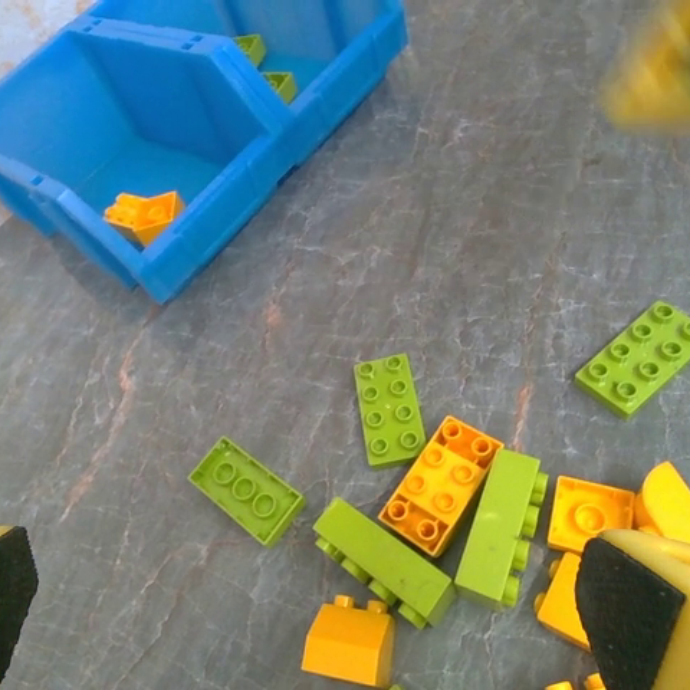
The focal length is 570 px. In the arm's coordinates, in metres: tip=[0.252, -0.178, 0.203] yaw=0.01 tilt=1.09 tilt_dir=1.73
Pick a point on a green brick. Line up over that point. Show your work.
Green brick: at (661, 341)
Where the gripper would land: (432, 673)
Gap right in the image ≈ 0.134 m
Gap up in the image ≈ 0.142 m
Image right, in the arm's axes = (cos(yaw), sin(yaw)) = (cos(0.01), sin(0.01)) = (1.000, 0.010)
Image up, in the arm's axes = (-sin(yaw), cos(yaw)) = (-0.010, 1.000)
Move = gap right * image right + gap up * image up = 0.134 * (1.000, 0.010) + 0.142 * (-0.010, 1.000) = (0.133, 0.143) m
New position = tip + move = (0.252, -0.178) + (0.133, 0.143) = (0.385, -0.035) m
Distance to move = sqrt(0.133^2 + 0.143^2) = 0.195 m
Lined up to begin with (within 0.02 m)? 0.195 >= 0.02, so no
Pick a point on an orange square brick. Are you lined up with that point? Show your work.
Orange square brick: at (588, 509)
Where the gripper would land: (432, 673)
Gap right in the image ≈ 0.079 m
Gap up in the image ≈ 0.061 m
Image right, in the arm's axes = (cos(yaw), sin(yaw)) = (cos(0.01), sin(0.01)) = (1.000, 0.010)
Image up, in the arm's axes = (-sin(yaw), cos(yaw)) = (-0.010, 1.000)
Move = gap right * image right + gap up * image up = 0.079 * (1.000, 0.010) + 0.061 * (-0.010, 1.000) = (0.078, 0.062) m
New position = tip + move = (0.252, -0.178) + (0.078, 0.062) = (0.330, -0.116) m
Distance to move = sqrt(0.078^2 + 0.062^2) = 0.100 m
Lined up (within 0.02 m)? 0.100 >= 0.02, so no
